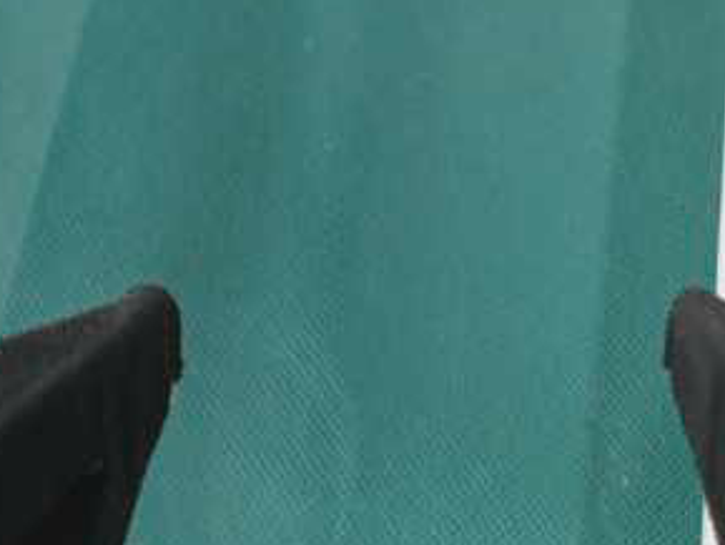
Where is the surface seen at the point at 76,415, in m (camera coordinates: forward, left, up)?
(0.132, 0.023, -0.011)

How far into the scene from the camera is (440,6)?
326mm

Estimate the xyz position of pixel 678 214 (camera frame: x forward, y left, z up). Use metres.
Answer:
(0.309, -0.061, 0.011)

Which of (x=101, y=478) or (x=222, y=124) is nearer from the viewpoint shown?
(x=101, y=478)

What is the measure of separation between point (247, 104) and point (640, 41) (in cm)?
8.0

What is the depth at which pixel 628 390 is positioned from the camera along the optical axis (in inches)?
11.62

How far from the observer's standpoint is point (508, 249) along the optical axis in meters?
0.306

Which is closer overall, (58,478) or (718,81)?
(58,478)

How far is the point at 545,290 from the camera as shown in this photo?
302 mm

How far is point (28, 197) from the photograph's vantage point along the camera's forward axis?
30.6 cm

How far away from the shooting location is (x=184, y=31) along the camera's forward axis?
1.056ft

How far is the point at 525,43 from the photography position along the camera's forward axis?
32.3 centimetres

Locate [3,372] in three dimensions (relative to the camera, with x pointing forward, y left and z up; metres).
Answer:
(0.124, 0.027, -0.008)

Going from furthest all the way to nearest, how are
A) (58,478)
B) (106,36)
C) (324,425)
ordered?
(106,36) → (324,425) → (58,478)

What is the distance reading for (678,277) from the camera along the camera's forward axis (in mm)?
304

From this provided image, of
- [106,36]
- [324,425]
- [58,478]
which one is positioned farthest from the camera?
[106,36]

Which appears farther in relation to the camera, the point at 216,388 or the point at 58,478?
the point at 216,388

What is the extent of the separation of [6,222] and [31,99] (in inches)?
1.02

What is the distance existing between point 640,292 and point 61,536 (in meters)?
0.187

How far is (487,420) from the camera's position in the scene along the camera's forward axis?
0.292m

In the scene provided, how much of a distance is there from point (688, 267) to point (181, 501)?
0.339ft

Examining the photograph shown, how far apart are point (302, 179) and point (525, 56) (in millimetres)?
52
